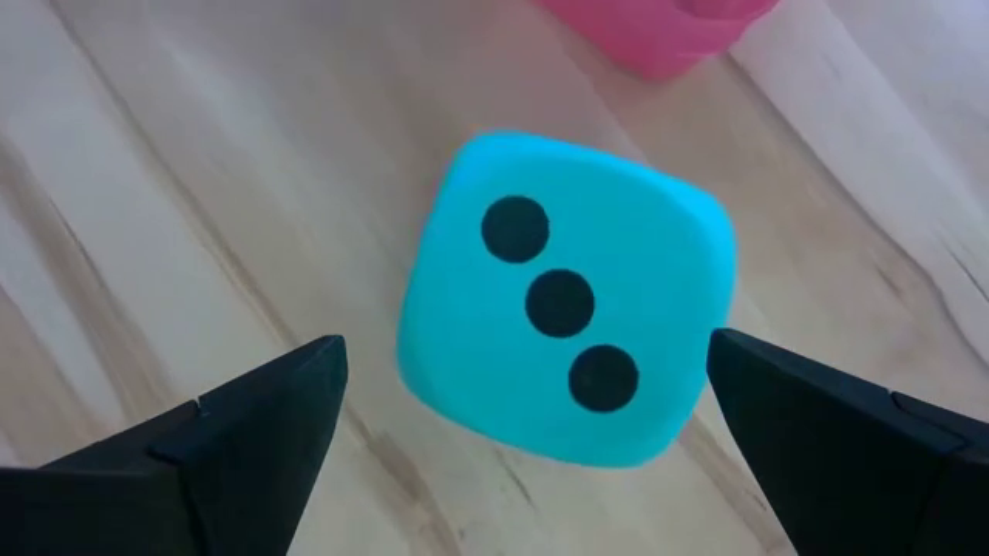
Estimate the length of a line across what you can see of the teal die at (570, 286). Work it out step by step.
Real size ≈ 7.9 cm
Endpoints: (516, 447), (615, 156)
Size in the image = √((615 - 516)² + (447 - 156)²) = 307 px
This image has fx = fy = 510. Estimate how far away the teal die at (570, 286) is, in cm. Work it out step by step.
Distance from the camera = focal length × real size / size in the image = 510 × 7.9 / 307 = 13.1 cm
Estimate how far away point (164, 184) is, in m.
0.222
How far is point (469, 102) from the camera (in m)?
0.207
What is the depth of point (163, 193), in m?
0.223
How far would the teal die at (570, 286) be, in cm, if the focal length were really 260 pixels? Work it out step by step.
Distance from the camera = focal length × real size / size in the image = 260 × 7.9 / 307 = 6.7 cm
